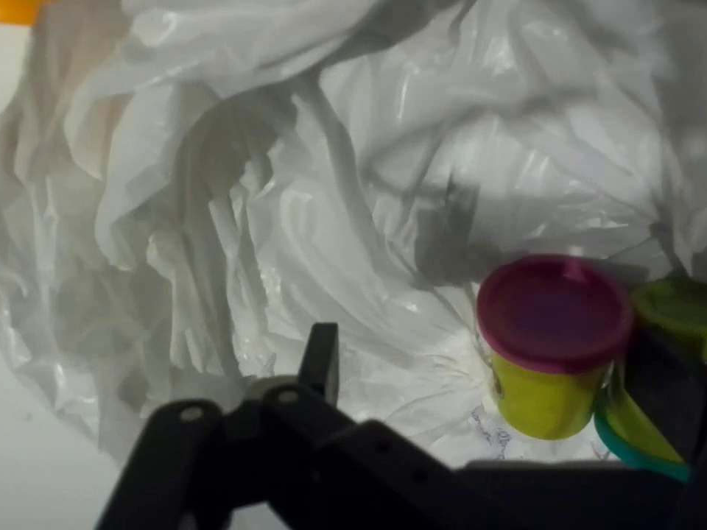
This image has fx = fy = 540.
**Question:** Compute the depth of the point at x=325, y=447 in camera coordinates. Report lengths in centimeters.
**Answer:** 9.3

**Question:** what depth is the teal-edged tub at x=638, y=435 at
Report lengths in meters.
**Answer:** 0.182

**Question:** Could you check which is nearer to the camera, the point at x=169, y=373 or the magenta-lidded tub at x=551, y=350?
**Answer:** magenta-lidded tub at x=551, y=350

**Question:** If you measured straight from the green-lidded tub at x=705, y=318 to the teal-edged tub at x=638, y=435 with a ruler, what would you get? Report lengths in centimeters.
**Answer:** 4.6

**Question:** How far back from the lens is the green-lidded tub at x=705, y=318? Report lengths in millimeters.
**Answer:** 169

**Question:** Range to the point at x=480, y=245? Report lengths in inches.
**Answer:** 8.0

